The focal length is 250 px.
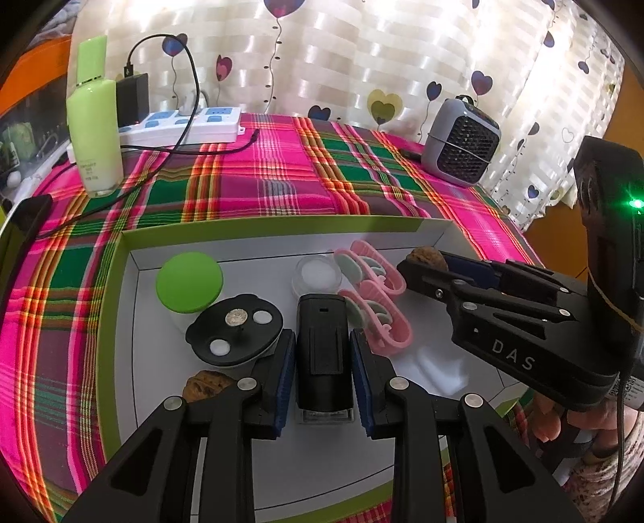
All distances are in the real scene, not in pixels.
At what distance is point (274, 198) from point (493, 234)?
289 millimetres

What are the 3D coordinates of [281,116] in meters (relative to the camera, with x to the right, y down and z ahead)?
(-0.065, -0.249, 0.334)

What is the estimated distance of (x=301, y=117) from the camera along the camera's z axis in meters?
0.359

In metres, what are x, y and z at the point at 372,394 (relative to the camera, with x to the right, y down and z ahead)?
(0.017, 0.040, 0.074)

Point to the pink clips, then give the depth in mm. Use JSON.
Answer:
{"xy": [374, 306], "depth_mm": 140}

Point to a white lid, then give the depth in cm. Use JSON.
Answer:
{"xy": [318, 276], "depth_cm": 13.7}

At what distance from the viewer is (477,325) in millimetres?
83

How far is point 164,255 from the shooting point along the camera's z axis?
0.405 ft

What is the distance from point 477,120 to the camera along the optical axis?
0.813 feet

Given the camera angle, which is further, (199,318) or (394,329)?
(394,329)

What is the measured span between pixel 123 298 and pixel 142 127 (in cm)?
23.8

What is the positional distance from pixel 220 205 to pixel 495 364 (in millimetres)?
201

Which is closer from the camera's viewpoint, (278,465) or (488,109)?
(278,465)

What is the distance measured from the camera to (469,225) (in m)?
0.268

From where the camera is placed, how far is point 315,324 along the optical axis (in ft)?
0.384

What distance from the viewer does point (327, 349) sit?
0.109 m

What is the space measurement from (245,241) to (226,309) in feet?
0.150

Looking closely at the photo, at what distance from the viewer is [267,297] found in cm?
14.1

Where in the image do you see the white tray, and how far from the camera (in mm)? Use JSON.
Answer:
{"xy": [258, 479], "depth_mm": 82}

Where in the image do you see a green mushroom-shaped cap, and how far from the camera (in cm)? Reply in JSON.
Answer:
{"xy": [189, 282], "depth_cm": 10.1}

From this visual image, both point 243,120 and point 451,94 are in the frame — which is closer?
point 243,120
